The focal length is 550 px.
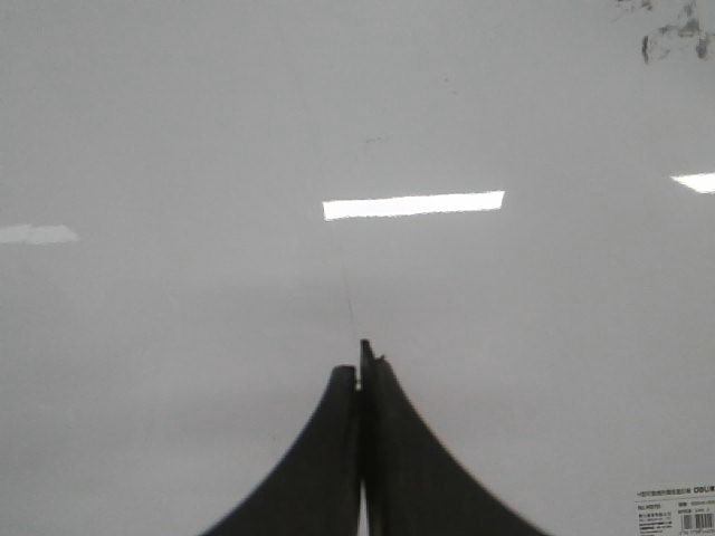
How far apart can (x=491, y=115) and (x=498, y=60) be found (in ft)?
0.102

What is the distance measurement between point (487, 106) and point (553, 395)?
17.1 centimetres

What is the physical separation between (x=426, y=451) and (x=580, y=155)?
27.7 cm

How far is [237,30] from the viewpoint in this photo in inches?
12.75

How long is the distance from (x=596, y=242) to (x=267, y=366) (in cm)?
20.3

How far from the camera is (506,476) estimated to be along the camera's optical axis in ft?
1.060

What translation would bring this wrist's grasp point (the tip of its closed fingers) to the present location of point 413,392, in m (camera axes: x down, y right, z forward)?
(0.049, 0.032, 0.206)

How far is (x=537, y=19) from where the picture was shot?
315mm

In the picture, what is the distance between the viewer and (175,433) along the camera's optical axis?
0.328 metres

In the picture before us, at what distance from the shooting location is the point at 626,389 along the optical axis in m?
0.318

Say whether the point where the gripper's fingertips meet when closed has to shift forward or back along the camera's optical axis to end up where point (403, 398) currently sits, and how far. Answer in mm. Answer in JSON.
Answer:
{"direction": "back", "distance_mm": 21}

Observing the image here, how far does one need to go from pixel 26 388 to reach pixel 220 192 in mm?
165

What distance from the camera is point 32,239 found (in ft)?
1.083

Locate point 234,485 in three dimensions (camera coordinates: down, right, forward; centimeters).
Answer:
(13.6, -7.1, 32.8)

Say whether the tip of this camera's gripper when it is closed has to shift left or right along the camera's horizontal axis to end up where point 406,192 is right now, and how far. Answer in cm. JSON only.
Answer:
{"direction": "right", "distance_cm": 2.7}

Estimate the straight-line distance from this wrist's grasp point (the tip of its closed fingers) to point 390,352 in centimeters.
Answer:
20.8

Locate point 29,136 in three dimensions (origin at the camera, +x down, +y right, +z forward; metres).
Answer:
(-0.070, -0.192, 0.329)

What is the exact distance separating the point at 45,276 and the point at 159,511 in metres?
0.156

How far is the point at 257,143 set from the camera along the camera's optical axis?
32.4cm

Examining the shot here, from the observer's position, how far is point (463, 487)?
0.071m

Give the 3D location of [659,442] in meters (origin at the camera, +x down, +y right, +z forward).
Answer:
(0.108, 0.176, 0.319)

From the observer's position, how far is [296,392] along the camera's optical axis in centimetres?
32.5
